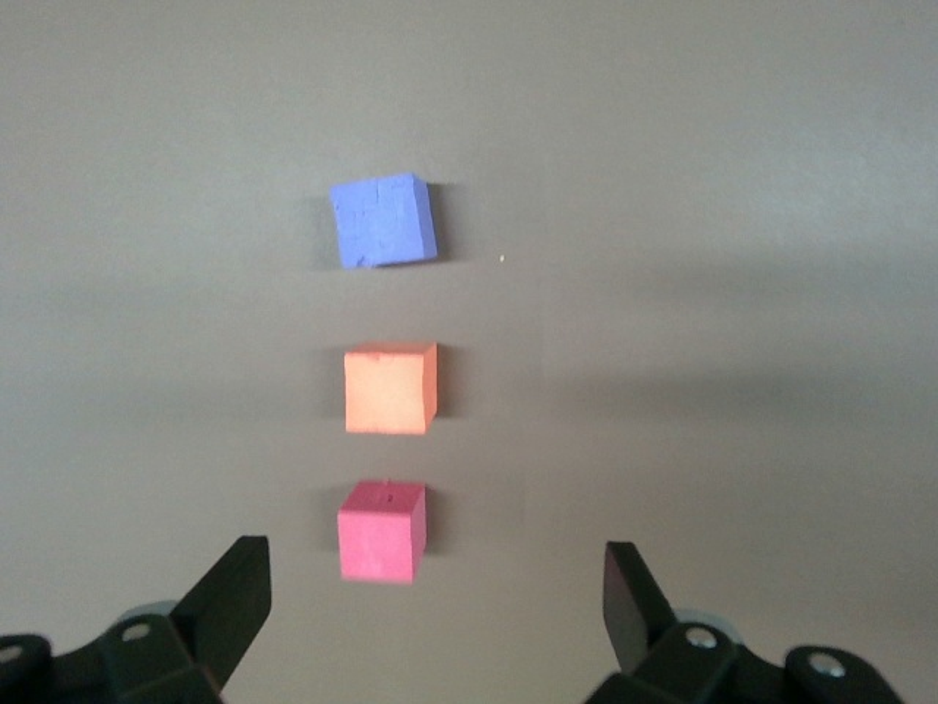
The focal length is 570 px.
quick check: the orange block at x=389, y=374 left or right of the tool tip left
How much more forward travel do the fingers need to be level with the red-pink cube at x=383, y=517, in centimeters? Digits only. 27.7
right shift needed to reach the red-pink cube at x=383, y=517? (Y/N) N
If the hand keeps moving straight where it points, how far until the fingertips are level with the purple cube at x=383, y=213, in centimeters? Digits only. 24.7
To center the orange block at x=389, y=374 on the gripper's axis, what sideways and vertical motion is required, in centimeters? 5.2 left; 2.8 up
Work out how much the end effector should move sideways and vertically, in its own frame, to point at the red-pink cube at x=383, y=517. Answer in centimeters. 6.1 left; 8.8 down
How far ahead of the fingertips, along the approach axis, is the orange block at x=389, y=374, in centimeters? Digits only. 25.8
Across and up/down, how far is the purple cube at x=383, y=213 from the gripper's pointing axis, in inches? 2.1 left; 5.6 up
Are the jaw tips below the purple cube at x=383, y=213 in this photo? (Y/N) Y
